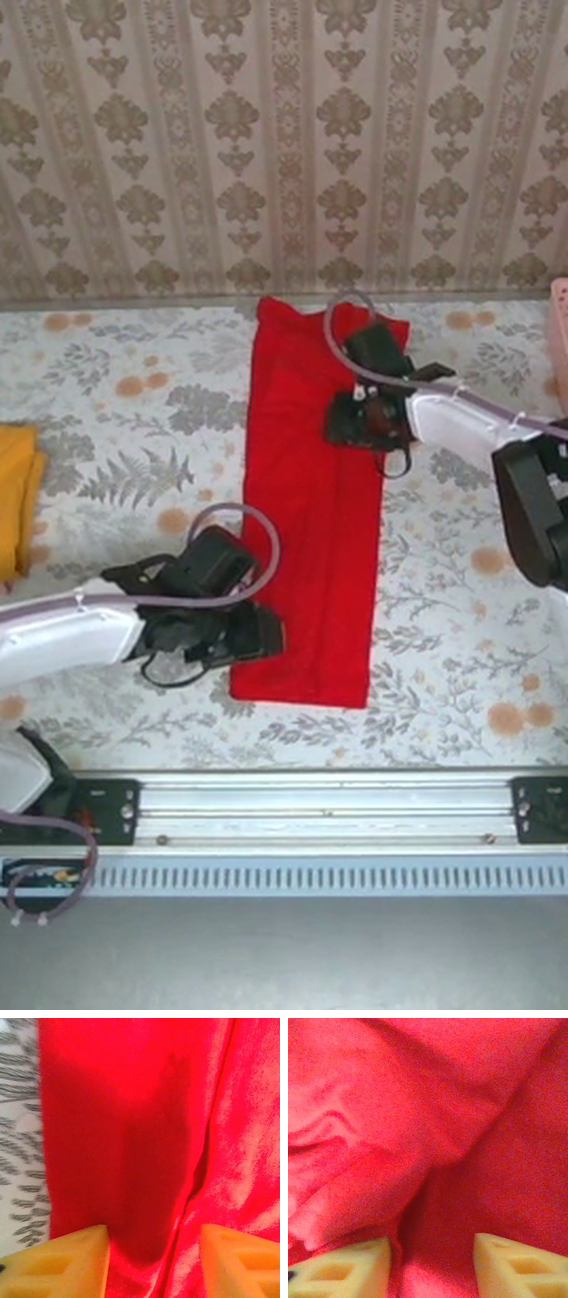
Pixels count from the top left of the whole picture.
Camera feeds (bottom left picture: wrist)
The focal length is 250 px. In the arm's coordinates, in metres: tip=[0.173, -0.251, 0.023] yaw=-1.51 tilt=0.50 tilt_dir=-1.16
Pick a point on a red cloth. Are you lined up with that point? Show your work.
Red cloth: pixel (135, 1118)
Spot straight below the gripper: (149, 1229)
Offset right in the image ~ -0.003 m
Offset up in the image ~ 0.043 m
Image right, in the arm's axes = (cos(yaw), sin(yaw)) = (cos(-1.51), sin(-1.51)) = (0.061, -0.998)
Image up, in the arm's axes = (-sin(yaw), cos(yaw)) = (0.998, 0.061)
Move = offset right * image right + offset up * image up = -0.003 * (0.061, -0.998) + 0.043 * (0.998, 0.061) = (0.043, 0.006) m
Target = tip + move = (0.173, -0.251) + (0.043, 0.006) = (0.216, -0.245) m
Distance to move = sqrt(0.043**2 + 0.006**2) = 0.043 m
Lined up (within 0.02 m)? 0.043 >= 0.02, so no
